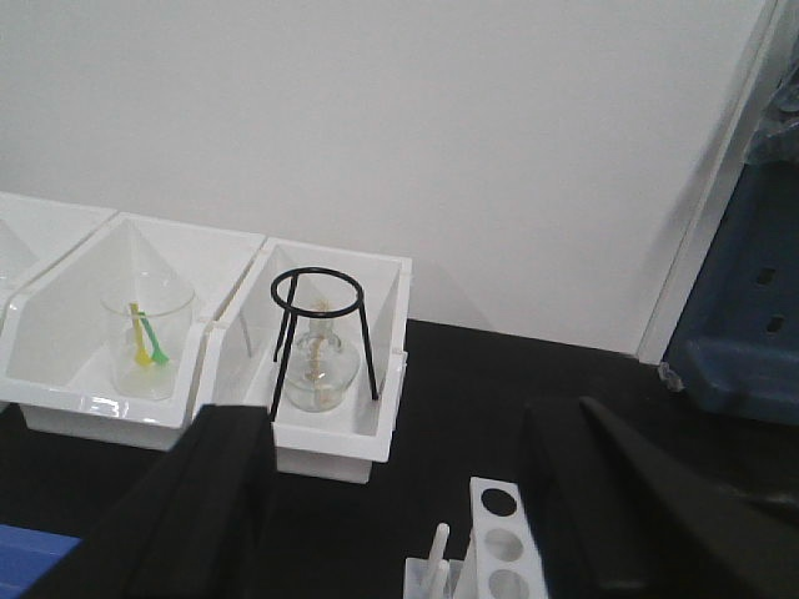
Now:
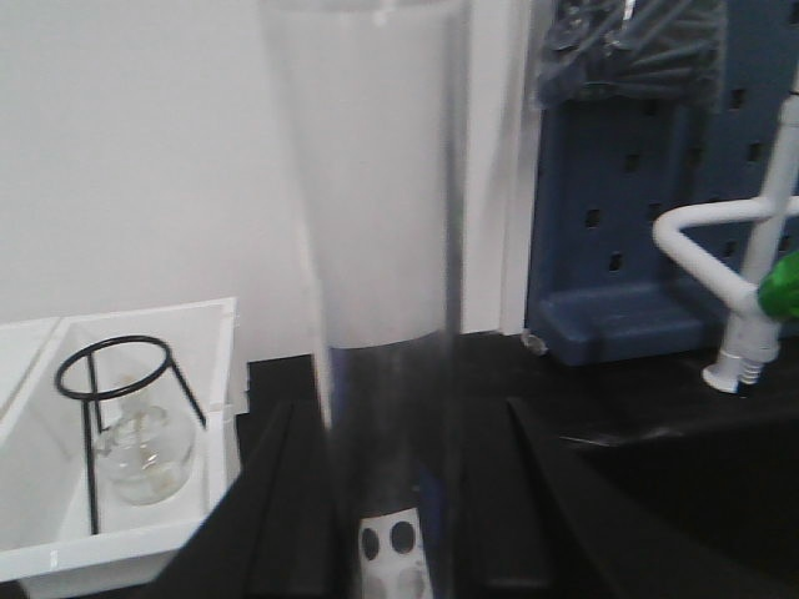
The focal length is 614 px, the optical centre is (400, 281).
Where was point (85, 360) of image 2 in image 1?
[290, 279]
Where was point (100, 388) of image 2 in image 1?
[297, 306]
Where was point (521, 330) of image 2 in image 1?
[658, 362]
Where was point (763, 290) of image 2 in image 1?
out of view
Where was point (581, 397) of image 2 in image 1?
[706, 442]
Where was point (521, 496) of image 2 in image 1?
on the gripper
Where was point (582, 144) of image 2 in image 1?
[779, 202]
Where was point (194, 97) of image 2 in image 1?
[428, 77]
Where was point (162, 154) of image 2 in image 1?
[386, 119]
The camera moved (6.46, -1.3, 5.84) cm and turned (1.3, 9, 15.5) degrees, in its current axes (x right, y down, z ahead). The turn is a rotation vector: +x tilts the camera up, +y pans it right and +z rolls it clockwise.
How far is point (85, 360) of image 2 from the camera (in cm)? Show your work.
Match in image 1: (290, 279)
Lens distortion: small
With the camera's turn undone = (290, 279) rotated by (-1.3, -9, -15.5) degrees = (193, 337)
Parallax in x = 193 − 85 = 108 px
Pixels from centre = 193 − 400 = -207 px
Depth = (focal length × move right − pixels from centre × move ahead) / parallax = (614 × 6.46 − (-207) × 5.84) / 108 = (3966.44 − (-1208.88)) / 108 = 5175.32 / 108 = 47.9 cm
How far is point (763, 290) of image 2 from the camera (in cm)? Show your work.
Match in image 1: out of view, so can't triangulate
Estimated depth ≈ 38.1 cm
